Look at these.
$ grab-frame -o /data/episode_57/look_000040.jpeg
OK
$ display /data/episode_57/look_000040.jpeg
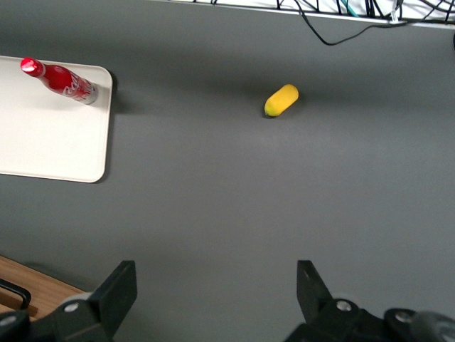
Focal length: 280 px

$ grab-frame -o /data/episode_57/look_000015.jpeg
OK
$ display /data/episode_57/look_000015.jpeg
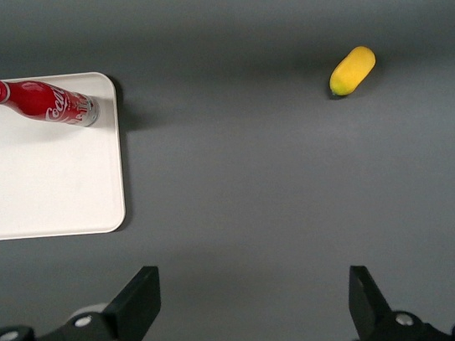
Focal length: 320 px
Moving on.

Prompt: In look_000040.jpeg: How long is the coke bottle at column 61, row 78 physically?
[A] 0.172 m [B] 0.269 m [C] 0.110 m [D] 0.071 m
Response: A

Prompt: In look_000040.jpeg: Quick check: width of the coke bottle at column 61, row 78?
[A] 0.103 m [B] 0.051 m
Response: B

